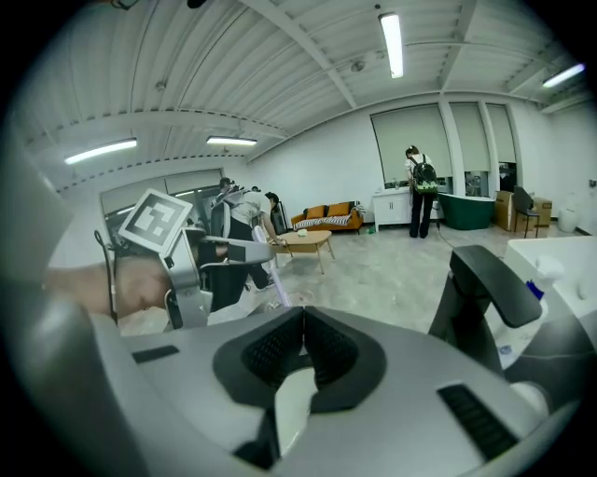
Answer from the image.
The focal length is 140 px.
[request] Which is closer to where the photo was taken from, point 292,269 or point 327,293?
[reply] point 327,293
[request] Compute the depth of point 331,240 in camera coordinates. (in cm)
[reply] approx. 287 centimeters
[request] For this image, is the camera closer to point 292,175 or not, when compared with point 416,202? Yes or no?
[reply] no
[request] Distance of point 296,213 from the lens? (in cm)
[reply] approx. 431 centimeters
